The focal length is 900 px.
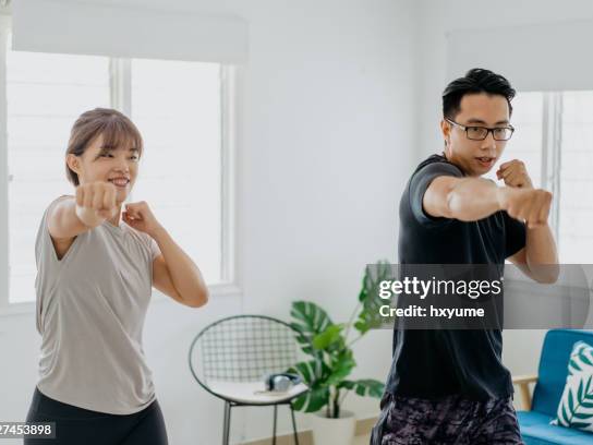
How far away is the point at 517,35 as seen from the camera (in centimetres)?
428

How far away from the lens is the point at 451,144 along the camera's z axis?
208cm

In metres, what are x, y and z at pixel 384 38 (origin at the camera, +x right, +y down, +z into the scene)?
(0.46, -0.97, 4.71)

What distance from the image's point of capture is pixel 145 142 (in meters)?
3.95

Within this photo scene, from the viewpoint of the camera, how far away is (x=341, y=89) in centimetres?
456

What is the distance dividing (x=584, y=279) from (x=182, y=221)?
1.85m

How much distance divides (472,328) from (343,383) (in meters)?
2.22

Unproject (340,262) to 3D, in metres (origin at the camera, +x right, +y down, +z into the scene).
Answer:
(0.23, 0.21, 4.63)

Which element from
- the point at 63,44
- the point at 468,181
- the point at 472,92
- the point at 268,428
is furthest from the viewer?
the point at 268,428

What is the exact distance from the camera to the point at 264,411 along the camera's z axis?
4397mm

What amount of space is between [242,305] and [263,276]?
0.58 ft

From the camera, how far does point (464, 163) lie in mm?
2056

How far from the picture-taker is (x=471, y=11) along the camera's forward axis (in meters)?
4.56

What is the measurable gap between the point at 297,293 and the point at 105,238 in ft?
7.99

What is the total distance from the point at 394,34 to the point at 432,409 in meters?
3.07

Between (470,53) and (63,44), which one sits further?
(470,53)

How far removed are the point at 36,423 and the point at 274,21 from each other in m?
2.73

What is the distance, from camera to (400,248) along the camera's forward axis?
6.76 ft

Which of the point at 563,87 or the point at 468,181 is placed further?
the point at 563,87

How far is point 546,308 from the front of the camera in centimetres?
423

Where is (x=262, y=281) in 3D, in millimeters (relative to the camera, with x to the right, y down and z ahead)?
(-166, 287, 4342)

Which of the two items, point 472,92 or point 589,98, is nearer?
point 472,92

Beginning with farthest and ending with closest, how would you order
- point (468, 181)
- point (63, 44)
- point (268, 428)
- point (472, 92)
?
point (268, 428)
point (63, 44)
point (472, 92)
point (468, 181)
